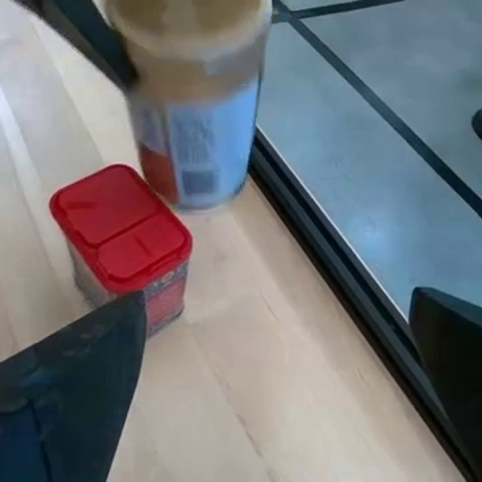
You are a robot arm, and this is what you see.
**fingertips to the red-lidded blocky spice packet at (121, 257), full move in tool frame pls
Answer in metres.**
0.062 m left, 0.021 m down, 0.087 m forward

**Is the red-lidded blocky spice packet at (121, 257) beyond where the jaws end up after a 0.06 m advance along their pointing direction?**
Yes

